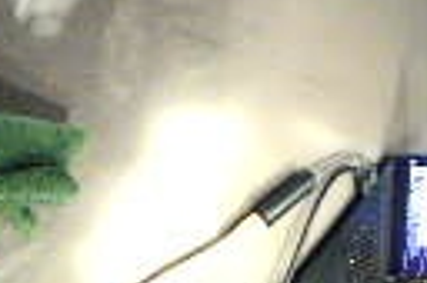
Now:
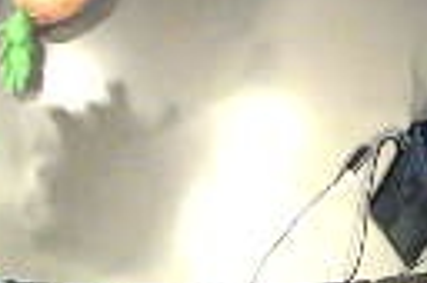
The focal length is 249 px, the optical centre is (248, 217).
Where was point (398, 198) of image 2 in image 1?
[338, 269]
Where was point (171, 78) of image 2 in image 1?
out of view
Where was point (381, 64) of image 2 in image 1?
[363, 41]
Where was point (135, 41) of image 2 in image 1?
out of view
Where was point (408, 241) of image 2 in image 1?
out of view
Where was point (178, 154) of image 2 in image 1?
out of view
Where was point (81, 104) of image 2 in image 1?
out of view
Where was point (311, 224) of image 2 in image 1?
out of view
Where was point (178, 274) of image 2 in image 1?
out of view
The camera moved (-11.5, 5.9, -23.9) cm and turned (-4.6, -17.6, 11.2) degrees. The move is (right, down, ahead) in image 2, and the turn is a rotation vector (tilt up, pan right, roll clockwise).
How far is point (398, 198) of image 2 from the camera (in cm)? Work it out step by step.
Same point in image 1: (338, 269)
Lens distortion: too large to triangulate
Estimated depth ≈ 51.7 cm
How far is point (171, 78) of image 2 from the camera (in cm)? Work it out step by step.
Same point in image 1: out of view, so can't triangulate
Estimated depth ≈ 26.2 cm
